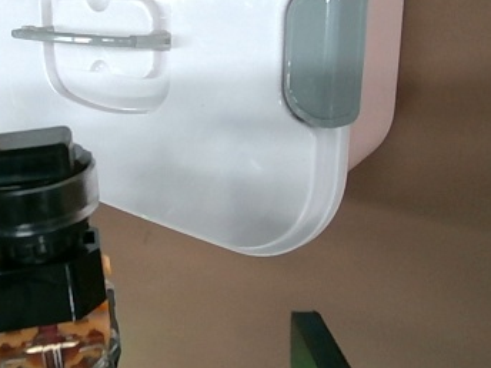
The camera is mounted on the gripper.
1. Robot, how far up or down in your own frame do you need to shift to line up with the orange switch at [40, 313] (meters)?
up 0.017
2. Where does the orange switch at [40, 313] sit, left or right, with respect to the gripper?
left
